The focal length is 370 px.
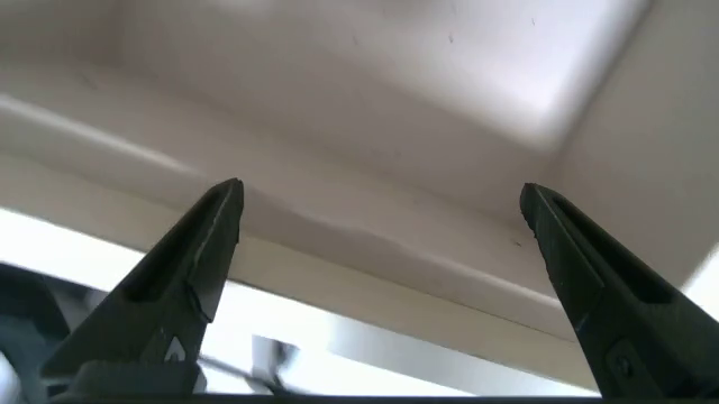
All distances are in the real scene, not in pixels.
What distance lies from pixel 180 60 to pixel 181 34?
1.6 centimetres

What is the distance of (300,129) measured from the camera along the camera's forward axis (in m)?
0.255

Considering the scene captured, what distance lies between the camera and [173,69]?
0.776 feet

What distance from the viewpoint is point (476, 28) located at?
0.247 metres

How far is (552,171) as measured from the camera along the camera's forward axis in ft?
0.914

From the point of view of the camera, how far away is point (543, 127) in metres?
0.271

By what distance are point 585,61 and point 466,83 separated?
8.2cm

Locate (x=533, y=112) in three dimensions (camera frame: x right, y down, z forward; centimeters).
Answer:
(12.8, -6.4, 26.8)

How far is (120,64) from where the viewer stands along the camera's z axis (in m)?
0.227

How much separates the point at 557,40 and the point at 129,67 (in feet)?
0.926

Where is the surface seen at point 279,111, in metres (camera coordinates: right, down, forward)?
(-0.054, -0.060, 0.250)

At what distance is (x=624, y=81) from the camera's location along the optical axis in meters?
0.241

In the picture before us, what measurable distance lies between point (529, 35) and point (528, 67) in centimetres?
2.1

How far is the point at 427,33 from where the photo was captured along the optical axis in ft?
0.812

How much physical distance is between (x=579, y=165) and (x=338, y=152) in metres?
0.170

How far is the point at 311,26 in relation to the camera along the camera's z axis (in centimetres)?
24.2

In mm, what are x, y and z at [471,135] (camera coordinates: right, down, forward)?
(83, -48, 271)

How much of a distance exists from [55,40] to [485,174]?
0.274 metres
